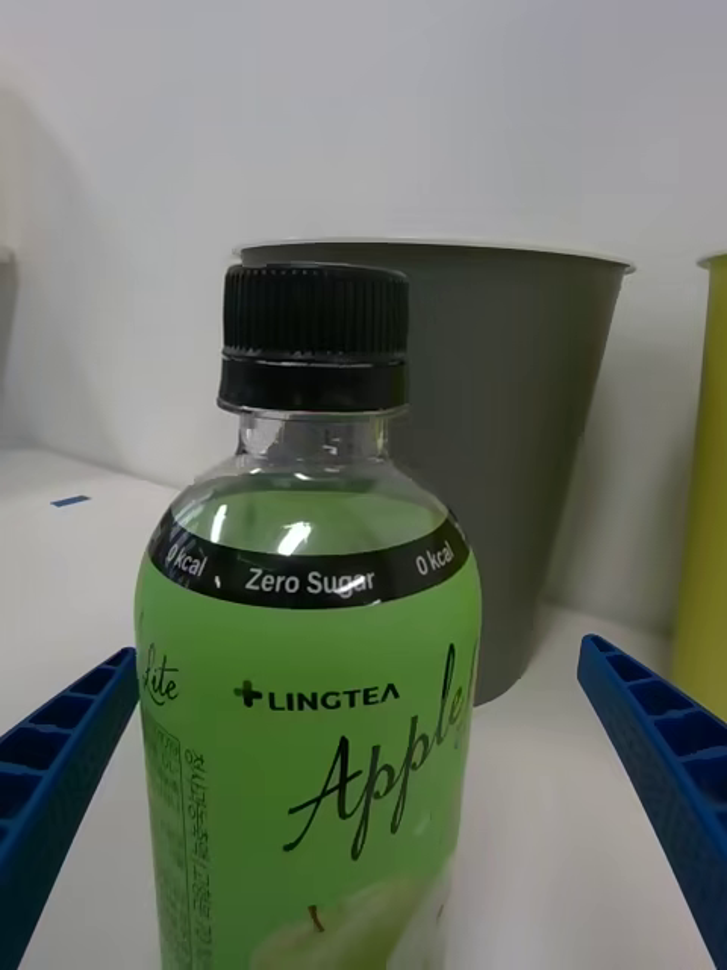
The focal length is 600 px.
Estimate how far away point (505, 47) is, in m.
0.351
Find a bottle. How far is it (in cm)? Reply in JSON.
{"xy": [311, 682], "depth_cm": 8.2}
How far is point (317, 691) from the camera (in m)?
0.082
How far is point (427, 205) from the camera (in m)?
0.406
